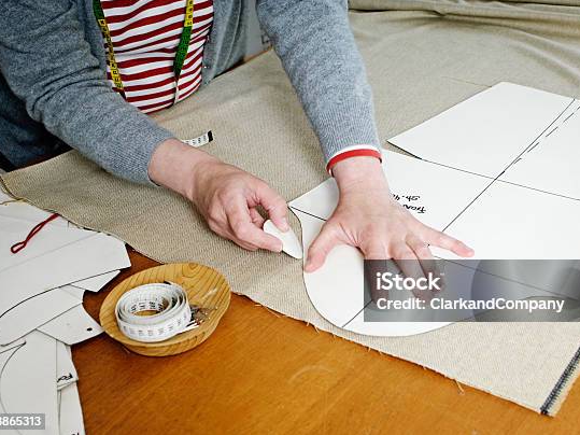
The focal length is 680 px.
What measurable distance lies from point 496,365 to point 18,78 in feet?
2.48

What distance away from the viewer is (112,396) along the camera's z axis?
28.4 inches

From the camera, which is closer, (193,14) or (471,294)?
(471,294)

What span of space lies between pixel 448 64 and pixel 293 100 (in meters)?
0.36

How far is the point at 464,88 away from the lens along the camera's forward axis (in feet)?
4.29

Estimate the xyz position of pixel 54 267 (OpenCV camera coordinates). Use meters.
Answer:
(-0.30, 0.06, 0.89)

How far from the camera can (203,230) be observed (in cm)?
96

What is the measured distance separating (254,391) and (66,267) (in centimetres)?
33

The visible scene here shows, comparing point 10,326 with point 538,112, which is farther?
point 538,112

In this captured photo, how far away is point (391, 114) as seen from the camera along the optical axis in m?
1.23

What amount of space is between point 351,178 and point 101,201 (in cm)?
38

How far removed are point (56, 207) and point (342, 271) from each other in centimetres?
46

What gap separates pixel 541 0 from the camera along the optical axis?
1514 millimetres

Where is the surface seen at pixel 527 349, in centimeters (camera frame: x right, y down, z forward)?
(26, 14, 73)

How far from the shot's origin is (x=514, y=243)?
86 cm

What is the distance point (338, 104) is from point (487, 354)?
0.46 meters

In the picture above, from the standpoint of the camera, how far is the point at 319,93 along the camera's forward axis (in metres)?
1.05

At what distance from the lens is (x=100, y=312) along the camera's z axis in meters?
0.78

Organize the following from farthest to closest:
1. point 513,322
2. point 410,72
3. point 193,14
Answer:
1. point 410,72
2. point 193,14
3. point 513,322

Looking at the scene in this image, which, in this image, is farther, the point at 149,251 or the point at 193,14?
the point at 193,14

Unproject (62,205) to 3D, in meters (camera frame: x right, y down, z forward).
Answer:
(-0.34, -0.02, 1.03)

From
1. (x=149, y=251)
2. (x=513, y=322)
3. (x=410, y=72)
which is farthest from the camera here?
(x=410, y=72)

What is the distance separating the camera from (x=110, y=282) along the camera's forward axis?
0.88 metres
